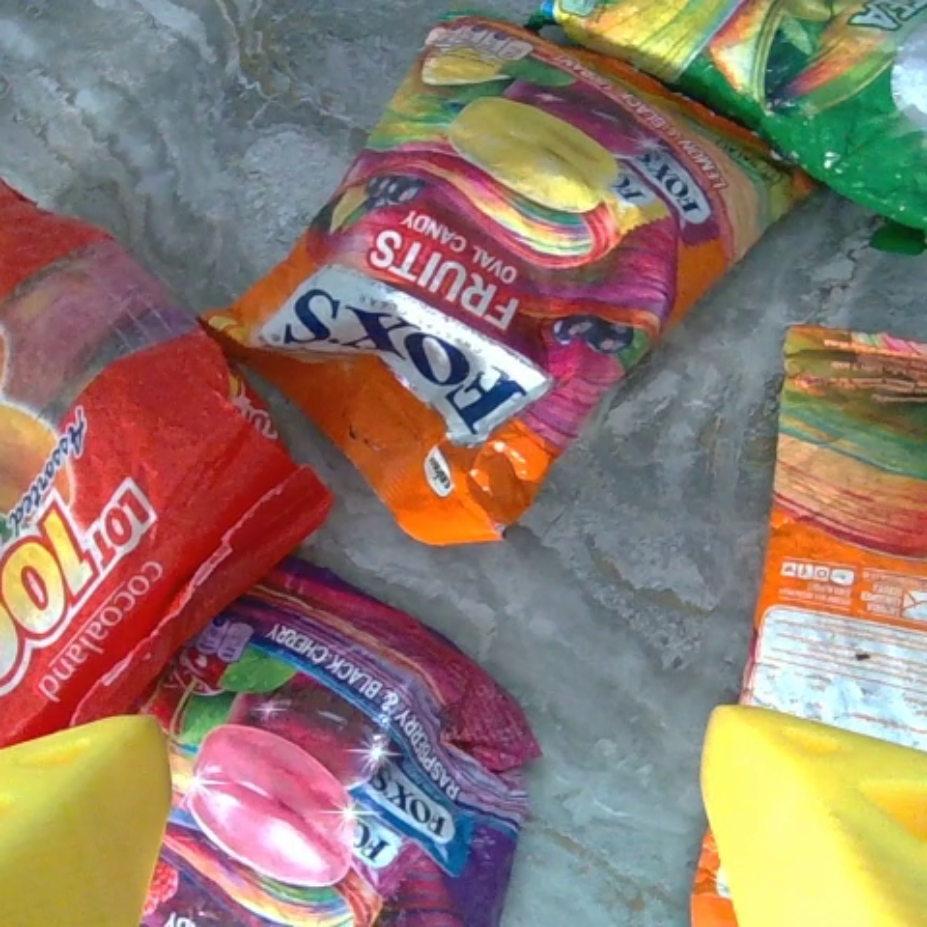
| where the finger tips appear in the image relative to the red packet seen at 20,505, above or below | below |
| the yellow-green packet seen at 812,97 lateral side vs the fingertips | right |
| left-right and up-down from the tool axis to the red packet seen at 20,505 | left 4.4 inches, down 1.0 inches |
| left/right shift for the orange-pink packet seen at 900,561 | right 4.5 inches |
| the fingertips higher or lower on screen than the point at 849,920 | higher |
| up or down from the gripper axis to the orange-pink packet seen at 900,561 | down |
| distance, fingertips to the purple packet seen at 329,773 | 4.2 inches |
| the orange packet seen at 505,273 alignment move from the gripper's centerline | right 0.8 inches, up 1.2 inches |
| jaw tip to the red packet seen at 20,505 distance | 6.3 inches |
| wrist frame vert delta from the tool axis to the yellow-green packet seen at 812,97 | up 3.0 inches |
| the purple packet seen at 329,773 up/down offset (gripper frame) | down 3.1 inches |
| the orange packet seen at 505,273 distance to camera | 8.3 inches |
